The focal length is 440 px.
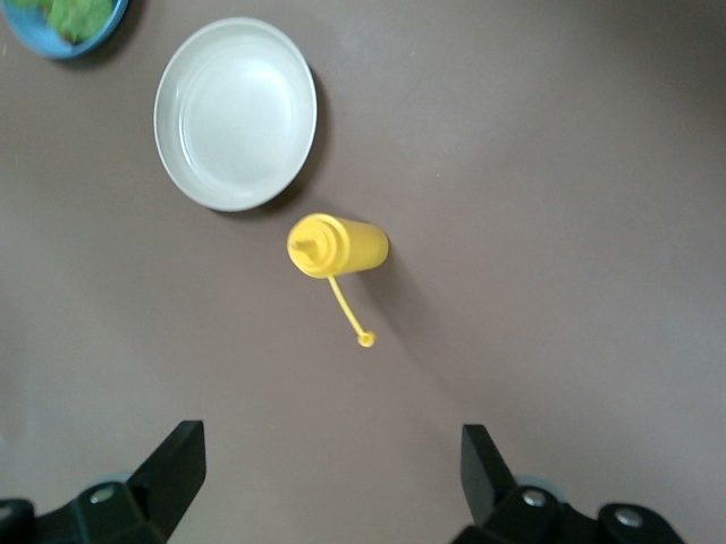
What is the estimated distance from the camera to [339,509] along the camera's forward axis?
1.620 ft

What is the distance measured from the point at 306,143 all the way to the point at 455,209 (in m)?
0.165

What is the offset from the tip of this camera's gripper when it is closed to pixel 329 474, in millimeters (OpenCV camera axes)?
(-30, 167, 330)

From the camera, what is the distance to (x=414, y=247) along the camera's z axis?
17.59 inches

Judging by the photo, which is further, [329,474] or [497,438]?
[329,474]

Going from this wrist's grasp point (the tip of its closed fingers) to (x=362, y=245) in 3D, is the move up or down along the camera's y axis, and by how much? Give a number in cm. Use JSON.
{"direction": "up", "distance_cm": 8.4}

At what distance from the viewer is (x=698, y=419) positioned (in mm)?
389

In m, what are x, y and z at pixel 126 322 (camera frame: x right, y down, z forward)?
(-0.306, 0.062, 0.557)

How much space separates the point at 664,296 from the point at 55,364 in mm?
731

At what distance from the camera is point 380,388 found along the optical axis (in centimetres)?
46.8

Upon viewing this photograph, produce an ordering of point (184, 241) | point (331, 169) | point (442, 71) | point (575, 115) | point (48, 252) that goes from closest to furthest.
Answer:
point (575, 115) < point (442, 71) < point (331, 169) < point (184, 241) < point (48, 252)

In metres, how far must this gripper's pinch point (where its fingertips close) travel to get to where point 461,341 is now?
0.296

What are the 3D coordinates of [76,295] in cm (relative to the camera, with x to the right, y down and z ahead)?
(-38.4, 2.8, 57.7)

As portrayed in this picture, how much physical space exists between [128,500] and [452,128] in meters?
0.404

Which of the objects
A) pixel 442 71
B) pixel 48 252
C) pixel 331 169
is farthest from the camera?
pixel 48 252

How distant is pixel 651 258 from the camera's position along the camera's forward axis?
1.277 feet

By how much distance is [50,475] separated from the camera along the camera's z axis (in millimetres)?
614

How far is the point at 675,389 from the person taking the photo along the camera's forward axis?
39.2cm

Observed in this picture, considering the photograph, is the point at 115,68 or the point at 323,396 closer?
the point at 323,396

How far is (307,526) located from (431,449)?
18.2cm

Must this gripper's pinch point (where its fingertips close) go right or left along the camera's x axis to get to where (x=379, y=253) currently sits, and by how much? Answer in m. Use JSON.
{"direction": "right", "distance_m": 0.024}

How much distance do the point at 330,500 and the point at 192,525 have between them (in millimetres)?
200

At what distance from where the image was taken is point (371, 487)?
480mm

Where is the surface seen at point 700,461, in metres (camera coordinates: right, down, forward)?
(0.300, 0.169, 0.390)

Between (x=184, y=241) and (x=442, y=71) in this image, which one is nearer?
(x=442, y=71)

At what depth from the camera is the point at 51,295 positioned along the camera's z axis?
0.589 meters

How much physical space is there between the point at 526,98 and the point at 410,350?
270mm
